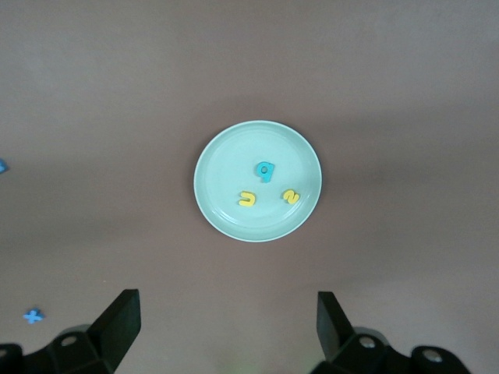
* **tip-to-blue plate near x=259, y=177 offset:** right 27 millimeters, up 40 millimeters and forward 330 millimeters
